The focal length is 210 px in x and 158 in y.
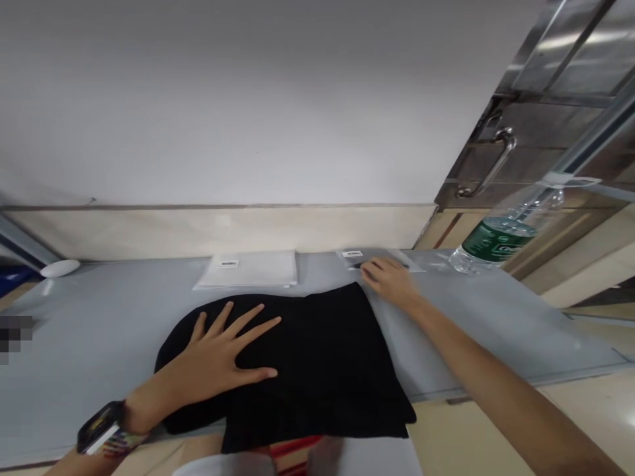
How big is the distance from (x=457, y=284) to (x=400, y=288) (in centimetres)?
21.2

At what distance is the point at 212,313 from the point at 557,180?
692mm

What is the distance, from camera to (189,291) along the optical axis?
45.3 centimetres

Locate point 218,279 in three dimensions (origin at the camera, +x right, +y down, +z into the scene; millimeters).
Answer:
(-224, 123, 473)

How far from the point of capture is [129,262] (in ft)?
1.784

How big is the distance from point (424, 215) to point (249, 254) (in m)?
0.467

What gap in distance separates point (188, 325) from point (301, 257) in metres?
0.305

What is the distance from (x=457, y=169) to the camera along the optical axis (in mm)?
648

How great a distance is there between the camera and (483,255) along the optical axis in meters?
0.484

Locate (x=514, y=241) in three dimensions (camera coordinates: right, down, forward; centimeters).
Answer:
(41.9, 1.1, 43.8)

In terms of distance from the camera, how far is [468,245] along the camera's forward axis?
0.503 m

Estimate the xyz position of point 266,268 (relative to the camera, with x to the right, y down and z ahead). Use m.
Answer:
(-0.122, 0.097, 0.502)

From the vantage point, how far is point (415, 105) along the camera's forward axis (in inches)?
17.10

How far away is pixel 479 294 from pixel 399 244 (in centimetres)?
24.3

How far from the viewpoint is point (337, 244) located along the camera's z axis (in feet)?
1.906

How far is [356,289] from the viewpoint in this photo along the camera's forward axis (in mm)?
446

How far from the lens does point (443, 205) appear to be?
863 mm
